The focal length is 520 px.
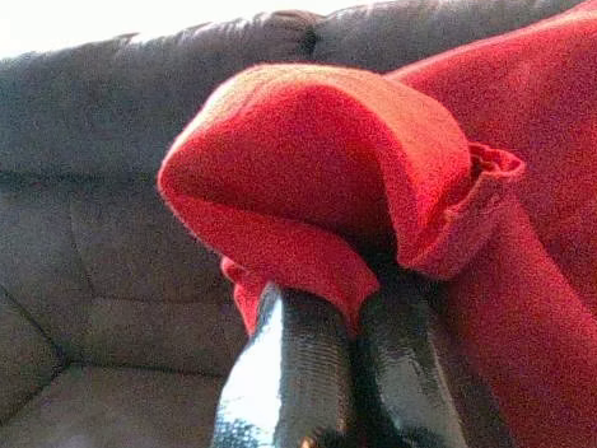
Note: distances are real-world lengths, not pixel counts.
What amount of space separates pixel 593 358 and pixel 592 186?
0.115 feet

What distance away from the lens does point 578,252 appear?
9.1 cm

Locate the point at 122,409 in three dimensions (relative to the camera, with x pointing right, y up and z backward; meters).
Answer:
(-0.278, -0.293, -0.809)

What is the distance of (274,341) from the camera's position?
6.3cm

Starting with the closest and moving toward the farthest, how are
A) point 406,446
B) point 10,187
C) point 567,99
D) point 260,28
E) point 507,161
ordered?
point 406,446 → point 507,161 → point 567,99 → point 260,28 → point 10,187

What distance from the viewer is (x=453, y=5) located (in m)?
0.61

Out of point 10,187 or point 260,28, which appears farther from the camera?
point 10,187

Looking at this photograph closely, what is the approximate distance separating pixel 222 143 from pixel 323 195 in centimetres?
1.6

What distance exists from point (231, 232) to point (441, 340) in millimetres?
31

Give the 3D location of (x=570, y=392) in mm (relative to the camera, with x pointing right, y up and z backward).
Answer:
(41, -25, -76)

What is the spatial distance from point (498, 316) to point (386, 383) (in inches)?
1.11

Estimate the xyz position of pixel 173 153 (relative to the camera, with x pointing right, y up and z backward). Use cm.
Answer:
(-1.7, 1.0, -7.1)

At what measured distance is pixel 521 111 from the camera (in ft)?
0.32

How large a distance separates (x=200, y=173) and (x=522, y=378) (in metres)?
0.06

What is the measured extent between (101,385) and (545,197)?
2.956 feet

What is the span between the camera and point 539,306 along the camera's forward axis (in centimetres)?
7.6

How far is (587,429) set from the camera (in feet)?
0.25

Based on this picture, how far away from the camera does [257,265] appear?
2.82 inches

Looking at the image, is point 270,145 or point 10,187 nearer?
point 270,145

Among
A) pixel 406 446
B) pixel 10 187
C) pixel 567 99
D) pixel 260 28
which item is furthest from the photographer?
pixel 10 187

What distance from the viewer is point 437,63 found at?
0.10 m

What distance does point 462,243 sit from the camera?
0.07 m

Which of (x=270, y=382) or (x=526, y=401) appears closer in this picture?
(x=270, y=382)
